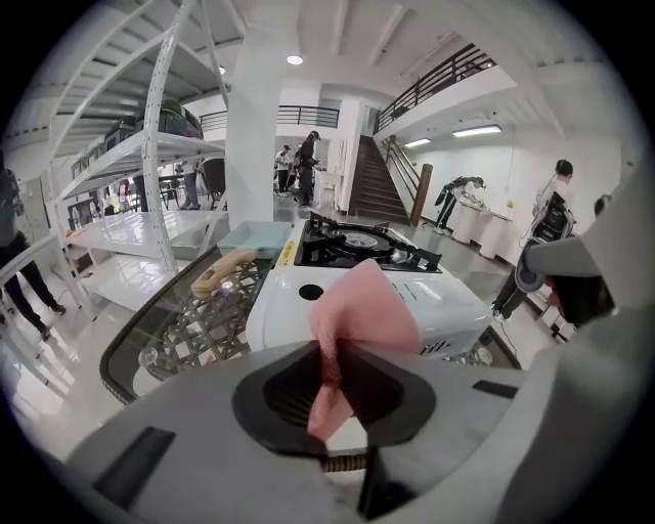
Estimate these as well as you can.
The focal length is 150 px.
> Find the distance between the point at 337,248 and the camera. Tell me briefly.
I'd estimate 0.23 meters.
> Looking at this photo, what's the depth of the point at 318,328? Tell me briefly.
Roughly 0.11 meters.
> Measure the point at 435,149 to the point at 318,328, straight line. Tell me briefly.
5.27 meters
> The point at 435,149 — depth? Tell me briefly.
Looks like 3.14 meters.
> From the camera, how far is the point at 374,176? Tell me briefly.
3.51 meters from the camera.
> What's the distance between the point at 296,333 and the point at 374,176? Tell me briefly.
About 4.25 meters apart.
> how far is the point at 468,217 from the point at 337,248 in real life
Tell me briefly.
Around 3.45 meters.
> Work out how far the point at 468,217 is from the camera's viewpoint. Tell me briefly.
2.27 meters or so.
